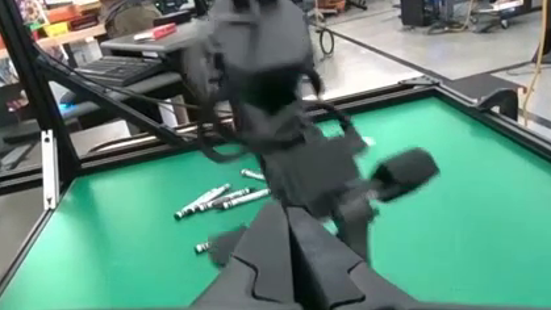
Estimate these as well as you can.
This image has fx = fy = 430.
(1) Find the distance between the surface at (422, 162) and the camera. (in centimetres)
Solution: 34.6 centimetres.
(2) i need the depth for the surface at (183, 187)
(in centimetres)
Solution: 74.4 centimetres.
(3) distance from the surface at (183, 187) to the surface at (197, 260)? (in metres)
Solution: 0.228 metres.
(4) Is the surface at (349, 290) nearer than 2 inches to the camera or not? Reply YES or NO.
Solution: NO.
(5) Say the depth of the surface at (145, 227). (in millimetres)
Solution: 642 millimetres.
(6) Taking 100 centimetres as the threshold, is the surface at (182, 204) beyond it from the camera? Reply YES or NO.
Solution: NO.
